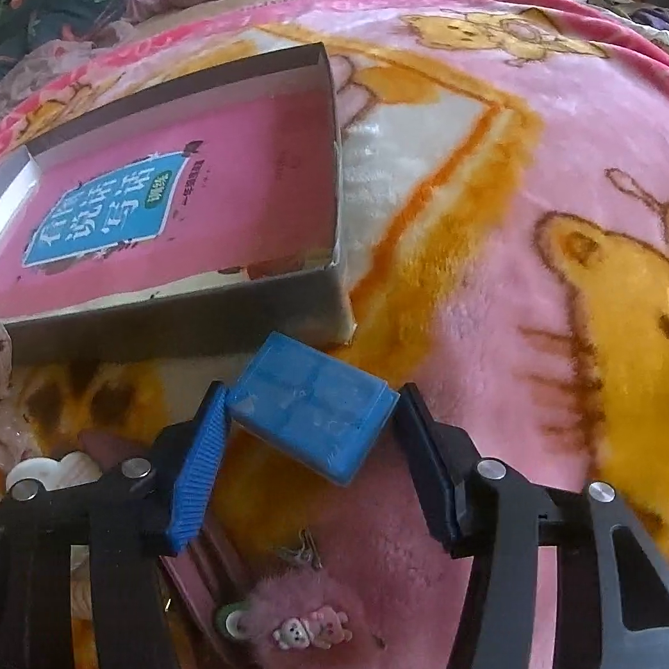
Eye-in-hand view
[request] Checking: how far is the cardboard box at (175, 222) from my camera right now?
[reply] Approximately 20.0 cm
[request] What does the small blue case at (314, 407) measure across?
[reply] Approximately 3.0 cm
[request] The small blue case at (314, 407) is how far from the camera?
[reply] Approximately 10.5 cm
